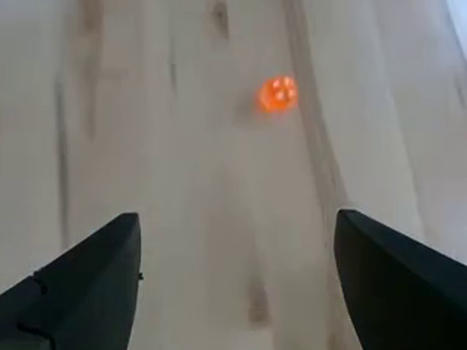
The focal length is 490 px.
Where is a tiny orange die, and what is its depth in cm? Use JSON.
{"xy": [279, 97], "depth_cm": 24.6}
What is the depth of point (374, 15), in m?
0.276
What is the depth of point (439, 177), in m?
0.257
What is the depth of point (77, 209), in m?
0.212
